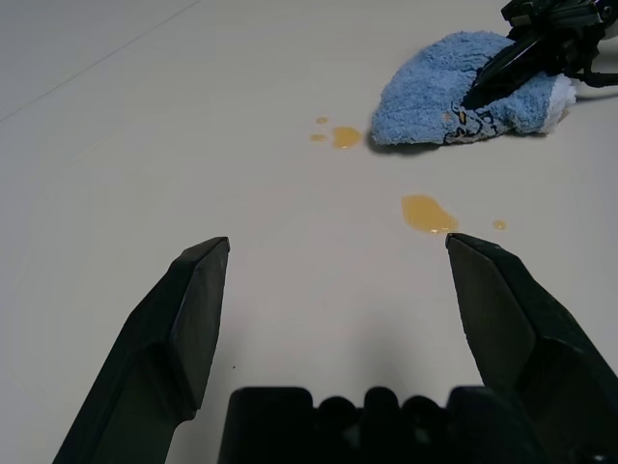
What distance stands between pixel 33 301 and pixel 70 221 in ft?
0.21

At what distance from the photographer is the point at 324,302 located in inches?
8.09

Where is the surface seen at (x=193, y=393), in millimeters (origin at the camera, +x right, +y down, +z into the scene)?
(-25, 35, 83)

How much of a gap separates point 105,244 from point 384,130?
0.20m

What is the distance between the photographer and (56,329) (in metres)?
0.20

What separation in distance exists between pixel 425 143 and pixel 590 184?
0.373 feet

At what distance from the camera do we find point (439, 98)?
27.5 centimetres

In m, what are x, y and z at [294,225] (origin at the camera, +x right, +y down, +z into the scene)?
(-0.010, -0.006, 0.245)

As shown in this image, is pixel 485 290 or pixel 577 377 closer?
pixel 577 377

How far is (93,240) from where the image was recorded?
24.3 centimetres

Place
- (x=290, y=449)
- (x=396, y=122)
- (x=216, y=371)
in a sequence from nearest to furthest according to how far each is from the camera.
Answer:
(x=290, y=449), (x=216, y=371), (x=396, y=122)

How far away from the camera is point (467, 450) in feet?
0.18

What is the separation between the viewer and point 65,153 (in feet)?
1.02

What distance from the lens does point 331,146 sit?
301 mm

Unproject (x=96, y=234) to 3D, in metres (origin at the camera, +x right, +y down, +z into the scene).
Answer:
(-0.138, 0.000, 0.247)

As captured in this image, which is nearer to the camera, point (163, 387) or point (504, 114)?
point (163, 387)

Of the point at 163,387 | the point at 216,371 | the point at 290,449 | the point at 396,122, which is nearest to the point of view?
the point at 290,449

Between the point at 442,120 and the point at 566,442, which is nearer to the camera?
the point at 566,442

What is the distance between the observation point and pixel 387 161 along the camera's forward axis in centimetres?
28.4

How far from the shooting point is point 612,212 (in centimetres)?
23.8

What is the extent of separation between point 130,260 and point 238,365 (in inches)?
3.93

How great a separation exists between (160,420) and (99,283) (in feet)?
0.55

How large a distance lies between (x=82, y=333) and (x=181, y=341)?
153mm
